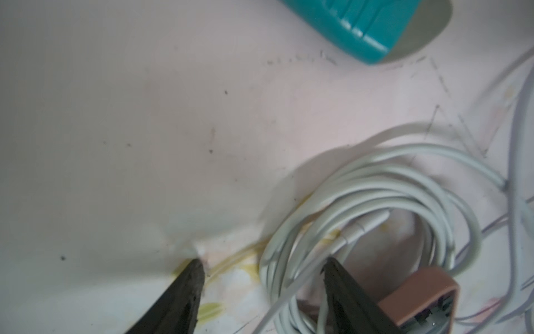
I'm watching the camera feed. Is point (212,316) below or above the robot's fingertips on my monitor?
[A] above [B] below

B

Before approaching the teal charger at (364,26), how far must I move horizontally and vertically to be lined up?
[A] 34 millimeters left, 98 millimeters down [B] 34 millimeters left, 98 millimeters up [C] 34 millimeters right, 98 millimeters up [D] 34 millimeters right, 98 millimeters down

C

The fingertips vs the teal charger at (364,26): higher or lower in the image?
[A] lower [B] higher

A

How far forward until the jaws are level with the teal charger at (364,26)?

14 millimeters.

